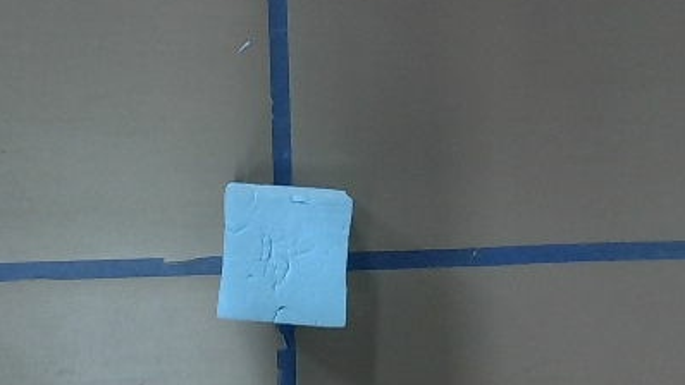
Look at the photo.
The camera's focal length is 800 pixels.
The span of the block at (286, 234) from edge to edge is 5.5 centimetres.
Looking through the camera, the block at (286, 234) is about 36.1 centimetres away.
